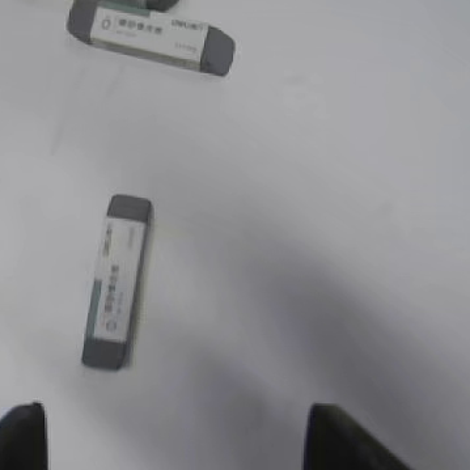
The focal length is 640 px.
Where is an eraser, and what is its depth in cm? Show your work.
Position in the image: (139, 33)
Opposite edges: (69, 15), (233, 54)
Apparent size = sqrt((233 - 69)**2 + (54 - 15)**2) = 169 px
Real size ~ 6.3 cm
Depth = focal length * real size / apparent size = 640 * 6.3 / 169 = 23.9 cm
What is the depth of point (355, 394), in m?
0.231
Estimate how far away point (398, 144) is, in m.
0.238
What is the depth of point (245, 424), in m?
0.233
